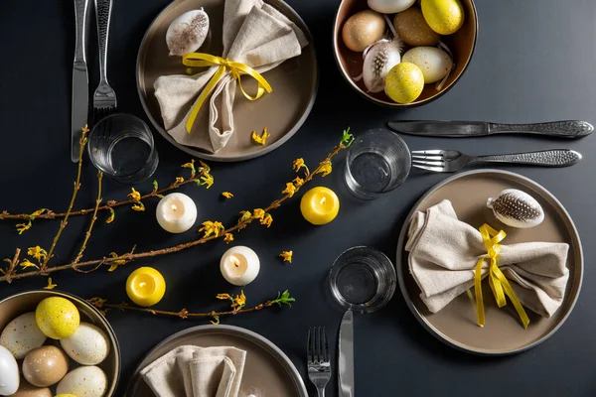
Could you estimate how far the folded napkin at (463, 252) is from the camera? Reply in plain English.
Depth: 39.4 inches.
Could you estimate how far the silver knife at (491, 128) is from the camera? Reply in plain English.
Depth: 41.3 inches.
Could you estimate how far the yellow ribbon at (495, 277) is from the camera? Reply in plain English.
Depth: 39.1 inches.
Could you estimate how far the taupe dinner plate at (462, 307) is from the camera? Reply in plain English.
Depth: 40.1 inches.
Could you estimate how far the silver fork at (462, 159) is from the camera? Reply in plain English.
Depth: 40.9 inches.
